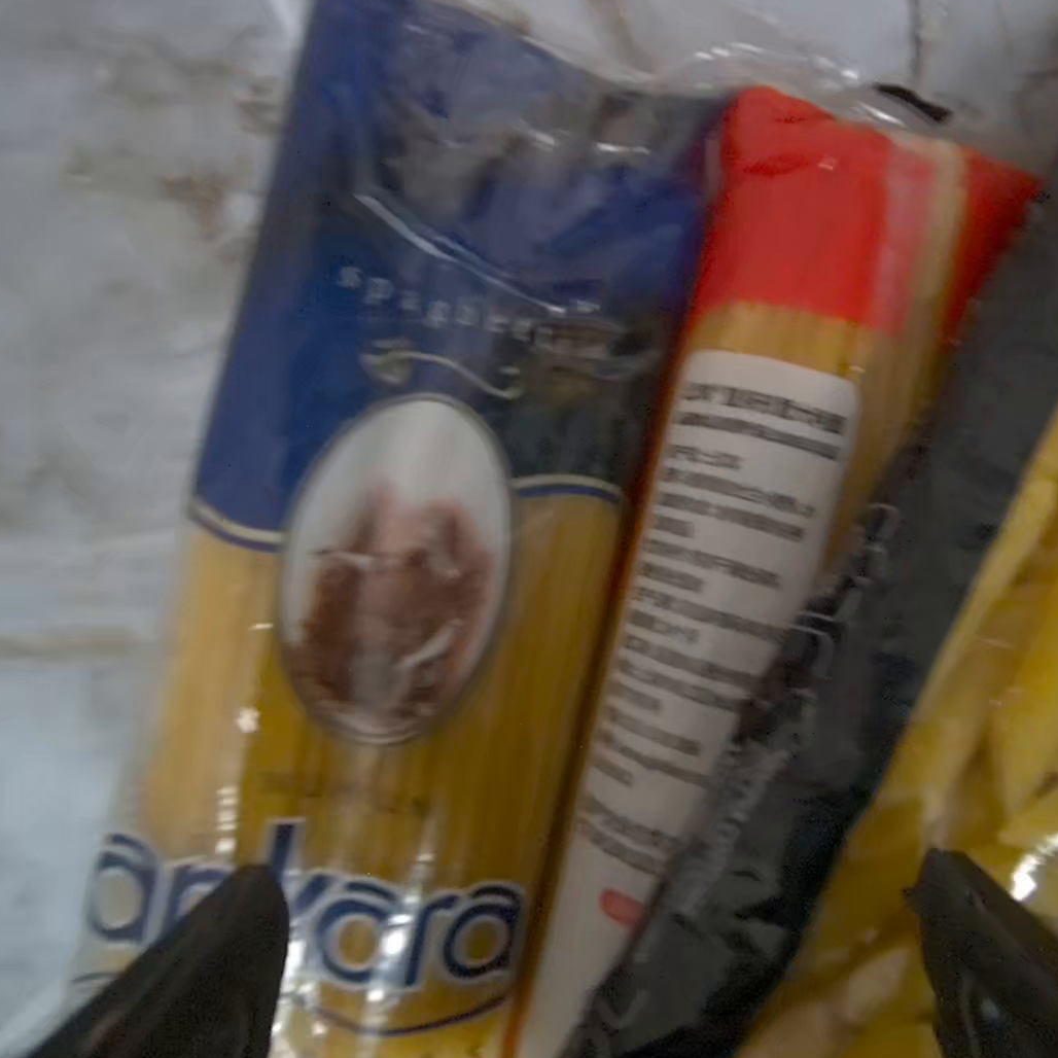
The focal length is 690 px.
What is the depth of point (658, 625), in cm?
13.4
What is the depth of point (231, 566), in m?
0.115
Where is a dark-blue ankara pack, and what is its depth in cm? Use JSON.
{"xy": [400, 545], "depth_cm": 11.8}
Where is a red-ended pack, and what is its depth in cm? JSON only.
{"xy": [786, 458], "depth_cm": 12.8}
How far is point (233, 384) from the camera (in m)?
0.116
